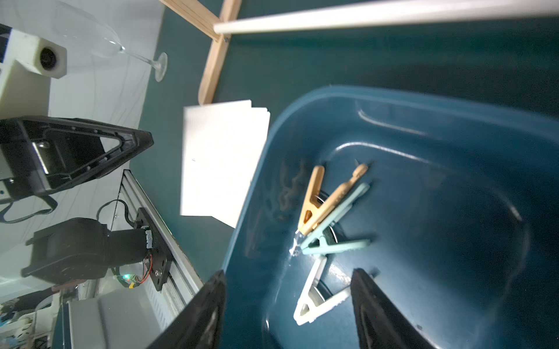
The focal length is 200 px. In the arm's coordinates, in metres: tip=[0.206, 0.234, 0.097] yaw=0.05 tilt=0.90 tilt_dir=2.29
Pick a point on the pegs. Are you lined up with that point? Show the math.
Pegs: at (330, 208)
Going straight down, the gripper lands at: (352, 254)
Offset right in the picture ≈ -0.014 m
Offset up in the picture ≈ 0.035 m
Picture right, in the arm's axes = (cos(yaw), sin(yaw)) = (cos(0.05), sin(0.05)) = (0.999, 0.050)
Picture up, in the arm's axes = (-sin(yaw), cos(yaw)) = (-0.050, 0.999)
Move = offset right × picture right + offset up × picture up = -0.014 × (0.999, 0.050) + 0.035 × (-0.050, 0.999) = (-0.016, 0.034) m
New position = tip + move = (0.206, 0.234) + (-0.016, 0.034) = (0.190, 0.268) m
Length of the move = √((-0.016)² + 0.034²) = 0.038 m
Lined up (within 0.02 m)? 0.038 ≥ 0.02, so no
